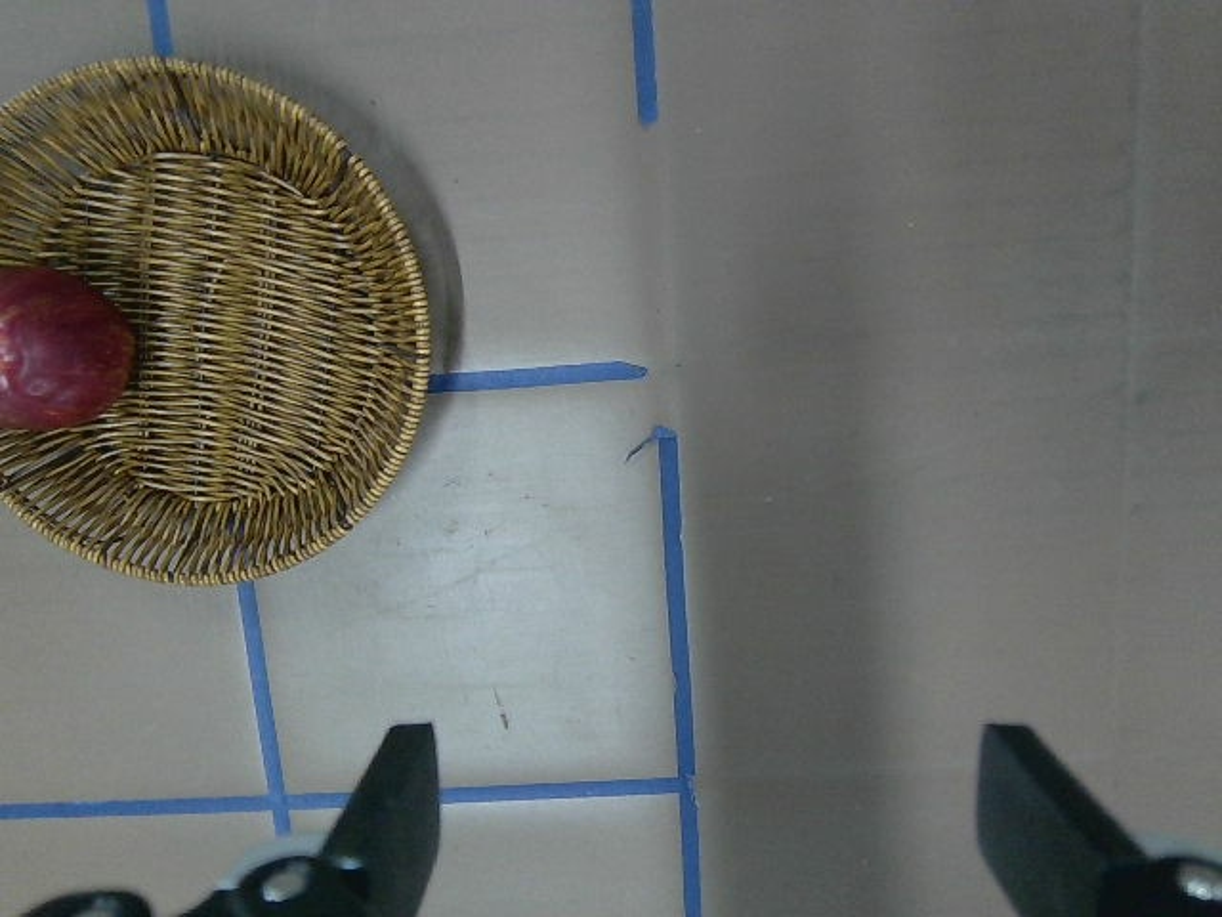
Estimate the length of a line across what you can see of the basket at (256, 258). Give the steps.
Physical span ≈ 25.3 cm
Opposite edges: (214, 67), (214, 583)
Apparent span = 583 - 67 = 516 px
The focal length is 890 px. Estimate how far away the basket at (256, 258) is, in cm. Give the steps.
Depth = focal length × physical span / apparent span = 890 × 25.3 / 516 = 43.6 cm
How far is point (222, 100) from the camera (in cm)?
42.3
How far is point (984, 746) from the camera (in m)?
0.138
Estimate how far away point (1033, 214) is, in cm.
44.3
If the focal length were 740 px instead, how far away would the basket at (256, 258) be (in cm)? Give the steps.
Depth = focal length × physical span / apparent span = 740 × 25.3 / 516 = 36.3 cm
